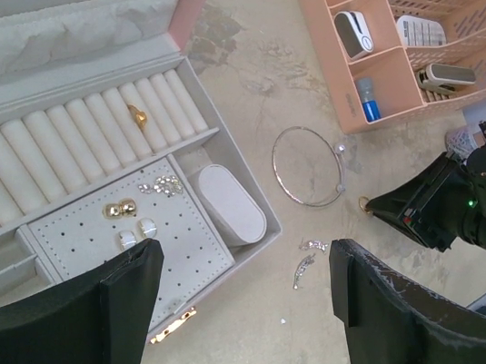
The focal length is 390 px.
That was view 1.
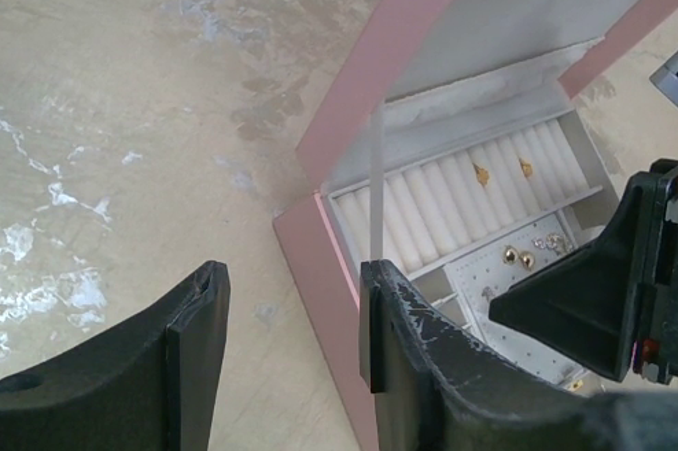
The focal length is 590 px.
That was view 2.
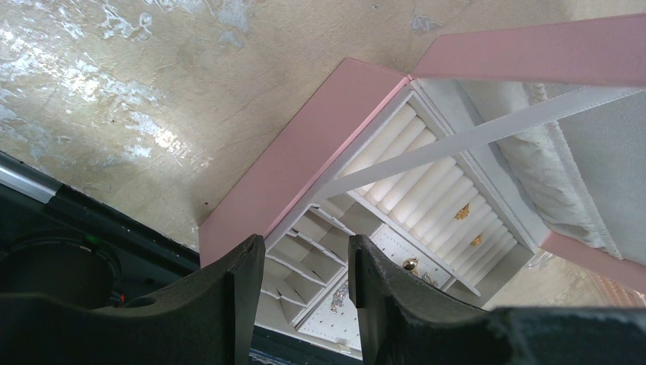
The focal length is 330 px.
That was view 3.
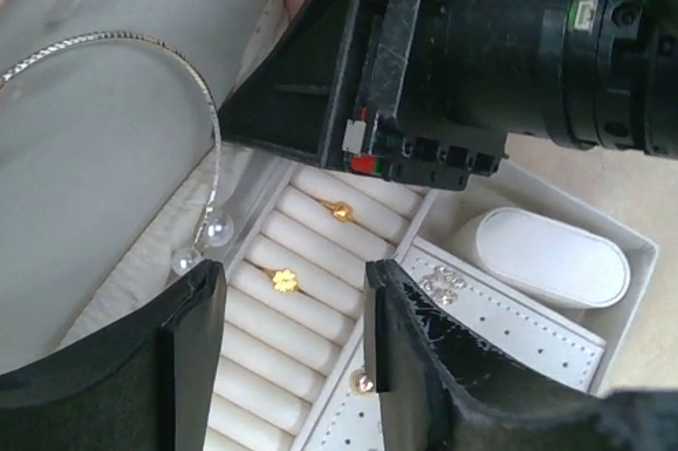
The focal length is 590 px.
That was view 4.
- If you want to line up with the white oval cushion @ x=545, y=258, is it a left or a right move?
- right
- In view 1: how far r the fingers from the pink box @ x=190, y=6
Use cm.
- approx. 21.1 cm
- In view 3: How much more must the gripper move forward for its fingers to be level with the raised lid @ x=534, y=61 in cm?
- approx. 3.2 cm
